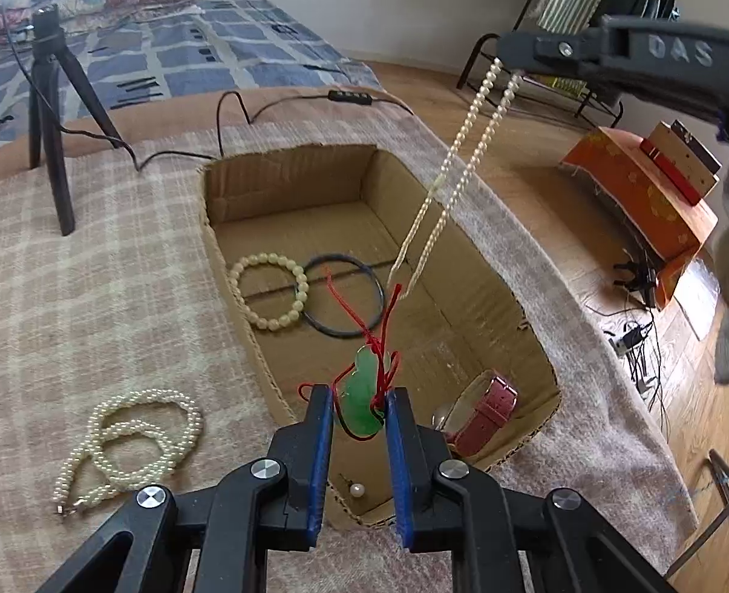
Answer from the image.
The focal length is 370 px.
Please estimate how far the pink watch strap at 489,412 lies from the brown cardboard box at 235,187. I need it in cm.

Somewhere around 24.1 centimeters.

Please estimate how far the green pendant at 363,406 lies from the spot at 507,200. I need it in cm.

Somewhere around 117.7 centimeters.

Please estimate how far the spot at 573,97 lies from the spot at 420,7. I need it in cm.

Somewhere around 108.4 centimeters.

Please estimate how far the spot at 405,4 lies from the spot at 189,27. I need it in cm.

Somewhere around 125.2 centimeters.

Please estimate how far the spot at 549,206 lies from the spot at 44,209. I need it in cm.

Somewhere around 140.0 centimeters.

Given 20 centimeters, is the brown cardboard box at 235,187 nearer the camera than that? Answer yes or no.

no

